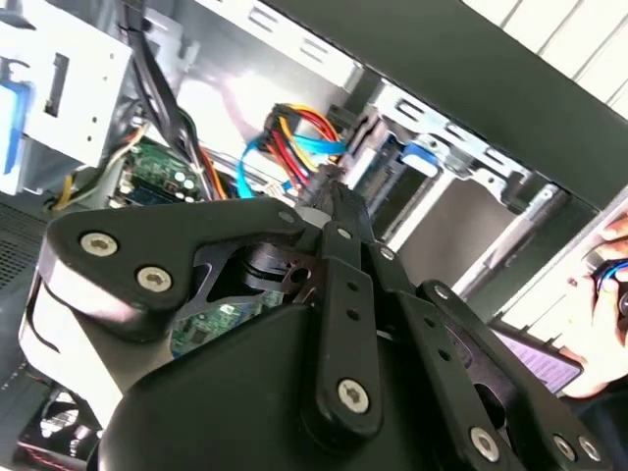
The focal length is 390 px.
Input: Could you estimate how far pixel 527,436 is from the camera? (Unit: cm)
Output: It's about 8.4 centimeters away.
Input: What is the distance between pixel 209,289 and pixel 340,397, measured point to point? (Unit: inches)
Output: That's roughly 2.0 inches.
